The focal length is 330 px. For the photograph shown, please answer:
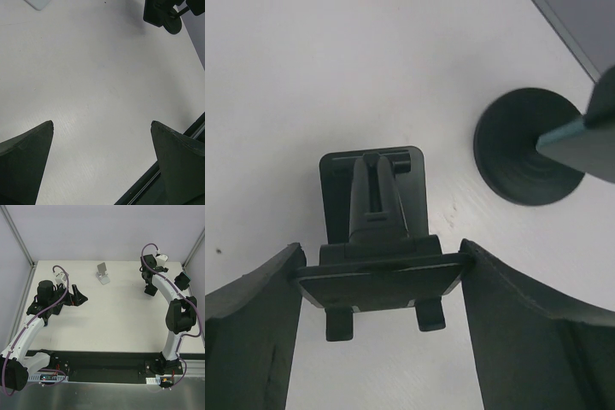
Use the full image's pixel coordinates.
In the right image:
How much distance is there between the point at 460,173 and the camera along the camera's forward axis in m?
0.31

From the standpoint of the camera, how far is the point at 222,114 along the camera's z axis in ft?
0.92

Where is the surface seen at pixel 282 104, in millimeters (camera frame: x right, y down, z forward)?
(-114, -90, 290)

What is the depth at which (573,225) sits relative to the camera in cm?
32.8

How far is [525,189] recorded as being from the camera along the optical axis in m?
0.31

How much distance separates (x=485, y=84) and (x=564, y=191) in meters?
0.12

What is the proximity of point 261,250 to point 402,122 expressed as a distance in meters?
0.17

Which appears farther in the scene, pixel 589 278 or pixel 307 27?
pixel 589 278

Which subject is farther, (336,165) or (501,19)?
(501,19)

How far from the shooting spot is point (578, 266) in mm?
325

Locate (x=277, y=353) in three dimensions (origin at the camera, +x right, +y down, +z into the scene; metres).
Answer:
(-0.041, 0.046, 0.100)

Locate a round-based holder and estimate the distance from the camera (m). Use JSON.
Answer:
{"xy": [529, 158], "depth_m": 0.311}

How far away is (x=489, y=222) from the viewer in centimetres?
31.4

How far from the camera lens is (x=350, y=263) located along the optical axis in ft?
0.39

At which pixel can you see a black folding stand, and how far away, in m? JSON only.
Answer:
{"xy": [377, 205], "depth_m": 0.163}

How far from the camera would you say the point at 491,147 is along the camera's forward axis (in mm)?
308

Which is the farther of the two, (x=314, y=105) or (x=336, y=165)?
(x=314, y=105)

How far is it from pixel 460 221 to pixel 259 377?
241 millimetres

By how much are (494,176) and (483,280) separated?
0.691 feet
